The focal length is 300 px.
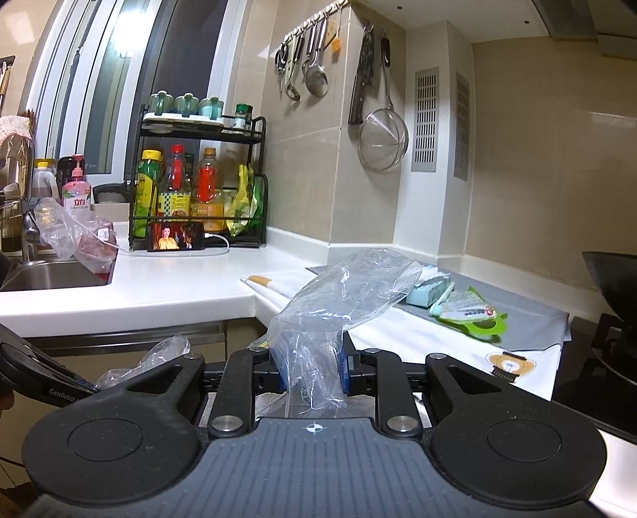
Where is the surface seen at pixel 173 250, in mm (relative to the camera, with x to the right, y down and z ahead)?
(-387, -48, 734)

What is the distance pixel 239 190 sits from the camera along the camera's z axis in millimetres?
845

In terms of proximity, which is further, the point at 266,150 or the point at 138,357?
the point at 266,150

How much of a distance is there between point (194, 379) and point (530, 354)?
370 millimetres

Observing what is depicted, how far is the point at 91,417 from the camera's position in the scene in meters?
0.047

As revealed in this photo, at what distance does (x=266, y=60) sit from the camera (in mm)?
941

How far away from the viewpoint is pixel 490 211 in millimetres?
710

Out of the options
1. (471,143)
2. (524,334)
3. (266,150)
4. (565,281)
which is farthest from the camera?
(266,150)

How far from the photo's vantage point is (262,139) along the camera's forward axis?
0.909 m

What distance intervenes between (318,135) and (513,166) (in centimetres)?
52.2

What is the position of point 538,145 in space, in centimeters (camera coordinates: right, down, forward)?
(56.0, -31.4, 57.1)

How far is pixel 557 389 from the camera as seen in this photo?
220mm

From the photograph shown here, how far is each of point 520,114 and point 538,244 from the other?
0.349 m

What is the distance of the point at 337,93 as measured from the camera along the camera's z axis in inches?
25.06

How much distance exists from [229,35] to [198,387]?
129.0 centimetres

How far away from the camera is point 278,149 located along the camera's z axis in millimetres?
865

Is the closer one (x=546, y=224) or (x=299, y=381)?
(x=299, y=381)

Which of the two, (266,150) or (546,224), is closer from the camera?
(546,224)

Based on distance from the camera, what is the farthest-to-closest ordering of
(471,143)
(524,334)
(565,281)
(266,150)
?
(266,150) → (471,143) → (565,281) → (524,334)

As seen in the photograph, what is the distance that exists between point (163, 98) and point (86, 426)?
895 mm

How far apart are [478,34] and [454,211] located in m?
0.571

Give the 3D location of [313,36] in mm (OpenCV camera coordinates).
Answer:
(-16, -654, 662)

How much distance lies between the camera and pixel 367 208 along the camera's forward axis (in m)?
0.736
